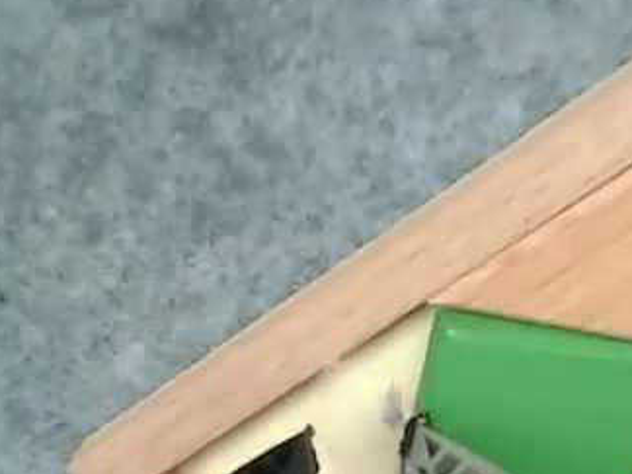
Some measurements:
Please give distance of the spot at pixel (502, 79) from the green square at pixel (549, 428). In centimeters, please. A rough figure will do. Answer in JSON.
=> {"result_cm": 5}
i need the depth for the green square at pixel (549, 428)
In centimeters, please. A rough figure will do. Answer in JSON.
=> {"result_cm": 12}
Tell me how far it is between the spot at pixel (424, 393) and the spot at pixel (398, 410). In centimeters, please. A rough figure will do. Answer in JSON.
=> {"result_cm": 1}
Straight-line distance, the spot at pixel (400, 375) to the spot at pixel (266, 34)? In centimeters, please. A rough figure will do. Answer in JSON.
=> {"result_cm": 5}
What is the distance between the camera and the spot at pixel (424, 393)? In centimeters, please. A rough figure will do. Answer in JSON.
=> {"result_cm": 13}
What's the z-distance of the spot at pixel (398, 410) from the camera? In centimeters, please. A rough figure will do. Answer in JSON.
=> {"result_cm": 14}
